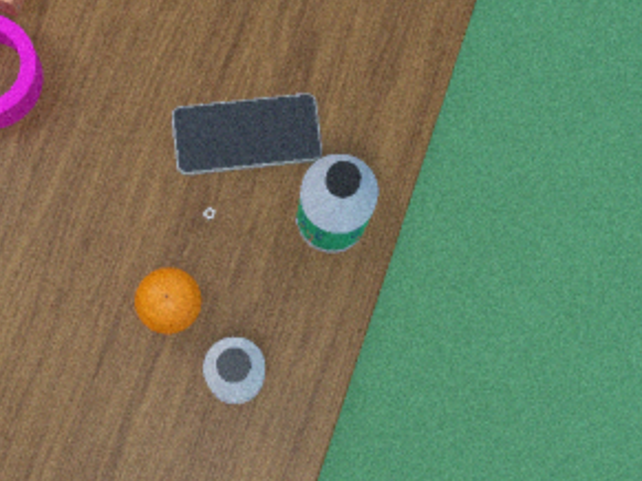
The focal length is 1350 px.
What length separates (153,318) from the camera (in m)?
1.259

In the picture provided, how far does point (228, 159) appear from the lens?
4.361 feet

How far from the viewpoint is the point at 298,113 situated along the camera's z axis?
1340 mm

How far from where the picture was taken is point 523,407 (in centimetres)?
221.4

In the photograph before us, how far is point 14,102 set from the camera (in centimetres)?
128.8

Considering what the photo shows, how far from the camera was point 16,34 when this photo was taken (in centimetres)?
129.9

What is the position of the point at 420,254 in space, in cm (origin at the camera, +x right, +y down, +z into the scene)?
(16.5, 2.4, 224.9)

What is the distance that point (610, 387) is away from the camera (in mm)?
2226

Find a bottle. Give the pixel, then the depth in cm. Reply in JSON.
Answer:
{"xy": [234, 369], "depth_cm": 118.1}

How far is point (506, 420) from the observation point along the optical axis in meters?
2.210

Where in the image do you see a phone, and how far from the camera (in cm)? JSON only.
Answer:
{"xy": [245, 133], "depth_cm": 133.4}
